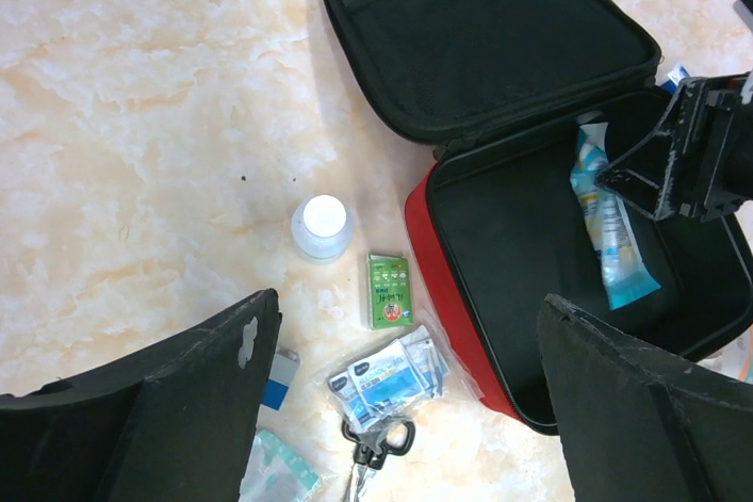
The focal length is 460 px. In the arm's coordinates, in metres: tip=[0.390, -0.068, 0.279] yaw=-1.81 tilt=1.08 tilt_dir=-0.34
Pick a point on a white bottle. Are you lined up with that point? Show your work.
White bottle: pixel (322, 220)
Going straight down, the gripper lands at: (348, 327)
Offset right in the image ≈ -0.026 m
Offset up in the image ≈ 0.068 m
Image right, in the arm's axes = (cos(yaw), sin(yaw)) = (cos(-1.81), sin(-1.81)) = (-0.237, -0.972)
Image up, in the arm's axes = (-sin(yaw), cos(yaw)) = (0.972, -0.237)
Move = offset right × image right + offset up × image up = -0.026 × (-0.237, -0.972) + 0.068 × (0.972, -0.237) = (0.072, 0.009) m
New position = tip + move = (0.390, -0.068) + (0.072, 0.009) = (0.462, -0.059) m
Length of the move = √(0.072² + 0.009²) = 0.073 m
Lined up (within 0.02 m)? 0.073 ≥ 0.02, so no
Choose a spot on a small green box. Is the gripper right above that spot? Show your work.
Small green box: pixel (388, 268)
Going straight down, the gripper lands at: (348, 327)
Offset right in the image ≈ 0.031 m
Offset up in the image ≈ 0.050 m
Image right, in the arm's axes = (cos(yaw), sin(yaw)) = (cos(-1.81), sin(-1.81)) = (-0.237, -0.972)
Image up, in the arm's axes = (-sin(yaw), cos(yaw)) = (0.972, -0.237)
Move = offset right × image right + offset up × image up = 0.031 × (-0.237, -0.972) + 0.050 × (0.972, -0.237) = (0.041, -0.042) m
New position = tip + move = (0.390, -0.068) + (0.041, -0.042) = (0.431, -0.110) m
Length of the move = √(0.041² + (-0.042)²) = 0.059 m
Lined up (within 0.02 m)? 0.059 ≥ 0.02, so no
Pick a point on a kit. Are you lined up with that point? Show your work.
Kit: pixel (485, 65)
Going straight down, the gripper lands at: (348, 327)
Offset right in the image ≈ 0.099 m
Offset up in the image ≈ 0.208 m
Image right, in the arm's axes = (cos(yaw), sin(yaw)) = (cos(-1.81), sin(-1.81)) = (-0.237, -0.972)
Image up, in the arm's axes = (-sin(yaw), cos(yaw)) = (0.972, -0.237)
Move = offset right × image right + offset up × image up = 0.099 × (-0.237, -0.972) + 0.208 × (0.972, -0.237) = (0.179, -0.146) m
New position = tip + move = (0.390, -0.068) + (0.179, -0.146) = (0.569, -0.214) m
Length of the move = √(0.179² + (-0.146)²) = 0.231 m
Lined up (within 0.02 m)? 0.231 ≥ 0.02, so no
